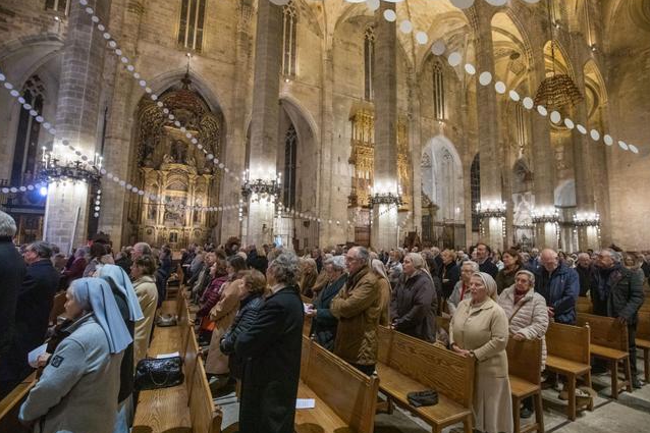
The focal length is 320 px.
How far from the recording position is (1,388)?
2796 millimetres

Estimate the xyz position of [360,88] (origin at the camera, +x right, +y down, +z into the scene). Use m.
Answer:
(2.06, -7.55, 18.94)

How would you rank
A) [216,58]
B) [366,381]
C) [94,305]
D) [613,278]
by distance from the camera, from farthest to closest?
[216,58] → [613,278] → [366,381] → [94,305]

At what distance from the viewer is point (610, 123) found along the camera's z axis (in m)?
18.9

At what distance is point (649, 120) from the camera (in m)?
17.2

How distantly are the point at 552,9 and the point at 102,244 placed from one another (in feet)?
81.1

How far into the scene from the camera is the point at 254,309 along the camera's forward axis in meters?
2.22

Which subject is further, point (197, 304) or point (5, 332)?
point (197, 304)

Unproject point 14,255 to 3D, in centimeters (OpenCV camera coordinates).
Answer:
(-235, 29, 247)

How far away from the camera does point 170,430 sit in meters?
2.32

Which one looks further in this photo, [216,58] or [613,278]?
[216,58]

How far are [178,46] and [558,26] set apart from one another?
2062 centimetres

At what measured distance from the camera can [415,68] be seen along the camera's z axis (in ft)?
66.4

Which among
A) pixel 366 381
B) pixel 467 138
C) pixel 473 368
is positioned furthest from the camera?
pixel 467 138

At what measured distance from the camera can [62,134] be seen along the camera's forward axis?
8502mm

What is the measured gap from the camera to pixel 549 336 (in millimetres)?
3912

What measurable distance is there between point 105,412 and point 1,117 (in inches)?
685

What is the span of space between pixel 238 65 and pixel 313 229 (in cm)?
896

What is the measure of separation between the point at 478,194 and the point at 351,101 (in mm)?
11371

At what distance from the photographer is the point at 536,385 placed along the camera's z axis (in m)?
2.96

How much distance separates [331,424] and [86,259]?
4.96m

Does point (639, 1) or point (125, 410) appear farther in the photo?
point (639, 1)

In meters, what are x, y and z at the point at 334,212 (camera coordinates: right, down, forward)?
(0.51, -0.22, 17.04)
